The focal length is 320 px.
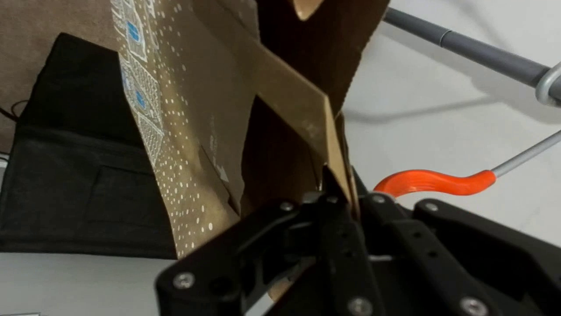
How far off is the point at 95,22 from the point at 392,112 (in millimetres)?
1263

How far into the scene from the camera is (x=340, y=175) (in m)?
0.127

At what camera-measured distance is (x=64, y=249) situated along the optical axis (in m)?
1.067

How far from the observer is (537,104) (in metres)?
0.523

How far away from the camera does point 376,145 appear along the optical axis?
767 millimetres

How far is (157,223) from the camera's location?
116.2 cm

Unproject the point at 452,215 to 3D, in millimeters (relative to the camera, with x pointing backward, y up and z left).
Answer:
(-116, -20, -61)

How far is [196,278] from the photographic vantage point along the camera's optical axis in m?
0.086

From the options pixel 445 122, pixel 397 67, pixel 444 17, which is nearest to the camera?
pixel 445 122

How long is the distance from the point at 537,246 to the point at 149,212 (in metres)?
1.174

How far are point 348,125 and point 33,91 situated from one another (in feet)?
2.961

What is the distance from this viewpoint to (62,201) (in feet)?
3.244

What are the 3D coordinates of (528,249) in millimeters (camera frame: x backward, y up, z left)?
(-98, -27, -75)

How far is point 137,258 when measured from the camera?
1.215m

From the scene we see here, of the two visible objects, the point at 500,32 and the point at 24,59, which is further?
the point at 24,59

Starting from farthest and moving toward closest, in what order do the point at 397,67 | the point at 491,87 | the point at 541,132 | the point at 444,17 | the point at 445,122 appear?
the point at 397,67 > the point at 444,17 > the point at 445,122 > the point at 491,87 > the point at 541,132

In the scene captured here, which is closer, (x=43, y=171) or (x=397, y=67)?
(x=397, y=67)

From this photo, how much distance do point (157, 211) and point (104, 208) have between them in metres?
0.163

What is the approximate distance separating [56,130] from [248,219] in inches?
37.42

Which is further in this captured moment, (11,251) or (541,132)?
(11,251)

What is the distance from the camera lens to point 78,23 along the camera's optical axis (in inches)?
51.40

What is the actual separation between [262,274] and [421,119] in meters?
0.658

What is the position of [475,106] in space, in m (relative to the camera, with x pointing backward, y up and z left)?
(-0.601, 0.097, -0.360)
